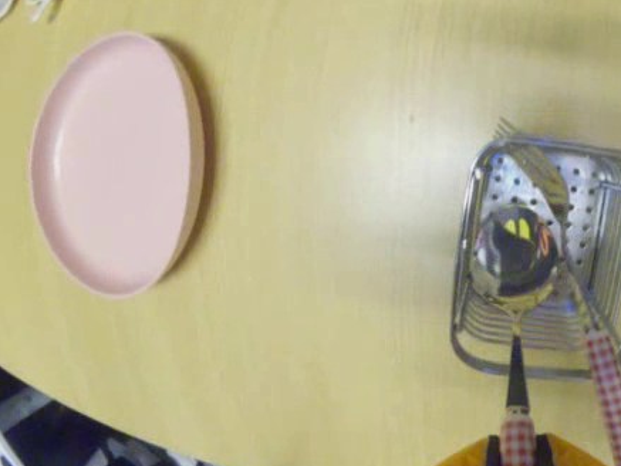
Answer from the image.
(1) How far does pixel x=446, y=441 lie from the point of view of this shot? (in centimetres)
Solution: Estimated at 28.5 centimetres.
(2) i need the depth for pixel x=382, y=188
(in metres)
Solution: 0.278 metres or so.
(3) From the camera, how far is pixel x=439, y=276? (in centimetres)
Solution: I'd say 27.2 centimetres.
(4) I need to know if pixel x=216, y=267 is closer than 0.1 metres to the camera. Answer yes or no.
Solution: no
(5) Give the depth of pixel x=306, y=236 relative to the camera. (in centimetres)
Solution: Maybe 30.0 centimetres.
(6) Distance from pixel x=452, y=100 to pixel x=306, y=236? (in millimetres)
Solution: ~133 millimetres
